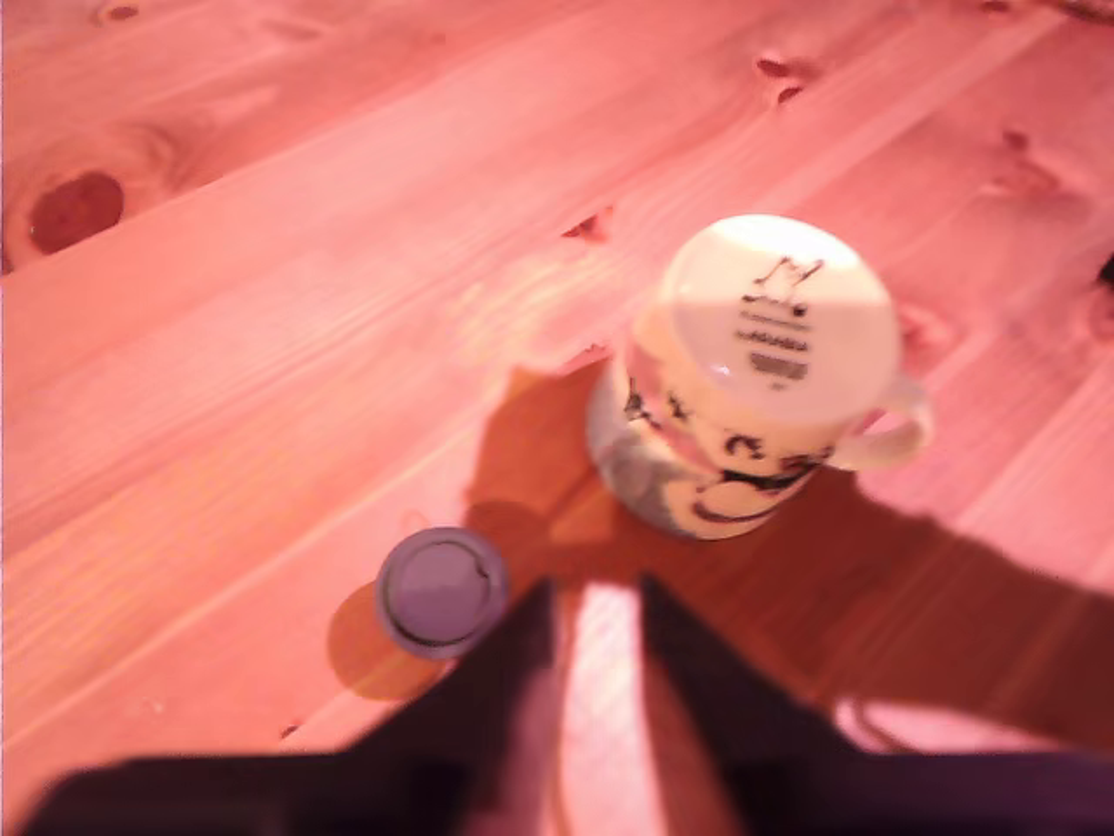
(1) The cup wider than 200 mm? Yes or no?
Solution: No.
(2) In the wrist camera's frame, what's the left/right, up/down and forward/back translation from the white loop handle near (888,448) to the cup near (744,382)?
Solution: Left by 55 mm; up by 19 mm; back by 41 mm.
